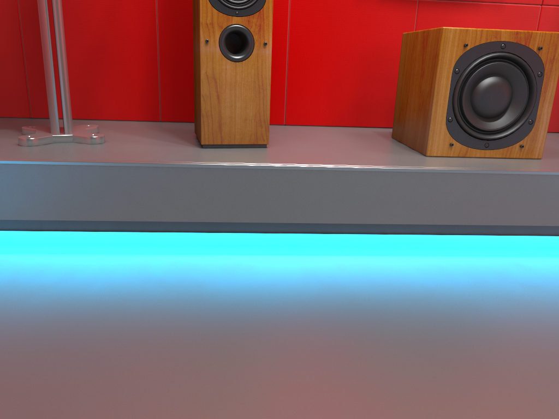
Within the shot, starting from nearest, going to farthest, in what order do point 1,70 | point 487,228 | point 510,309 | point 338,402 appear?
1. point 338,402
2. point 510,309
3. point 487,228
4. point 1,70

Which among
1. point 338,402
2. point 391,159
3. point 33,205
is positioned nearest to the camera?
point 338,402

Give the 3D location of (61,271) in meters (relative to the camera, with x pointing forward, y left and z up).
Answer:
(1.17, 0.52, -0.15)

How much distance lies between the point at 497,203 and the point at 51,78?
1288mm

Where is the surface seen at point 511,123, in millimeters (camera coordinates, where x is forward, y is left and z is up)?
(1424, -683, 253)

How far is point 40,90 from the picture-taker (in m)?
1.87

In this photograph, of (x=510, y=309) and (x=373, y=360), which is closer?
(x=373, y=360)

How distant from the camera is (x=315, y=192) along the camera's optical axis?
1250mm

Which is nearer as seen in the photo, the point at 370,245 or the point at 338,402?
the point at 338,402

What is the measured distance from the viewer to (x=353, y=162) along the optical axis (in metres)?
1.30

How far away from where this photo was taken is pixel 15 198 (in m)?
1.20

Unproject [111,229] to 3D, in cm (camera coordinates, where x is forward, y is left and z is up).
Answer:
(145, 50, -6)

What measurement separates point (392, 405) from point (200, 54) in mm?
1018

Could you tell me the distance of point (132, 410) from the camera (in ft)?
2.38

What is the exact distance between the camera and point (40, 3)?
1.32 m

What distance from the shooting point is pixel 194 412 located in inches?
28.6

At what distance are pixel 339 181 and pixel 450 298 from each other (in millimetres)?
388

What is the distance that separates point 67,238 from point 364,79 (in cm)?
126

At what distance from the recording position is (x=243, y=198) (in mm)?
1240

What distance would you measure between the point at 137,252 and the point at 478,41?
3.60 ft

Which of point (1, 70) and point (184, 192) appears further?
point (1, 70)

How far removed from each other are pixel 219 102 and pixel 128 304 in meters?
0.64

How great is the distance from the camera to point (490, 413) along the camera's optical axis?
746mm
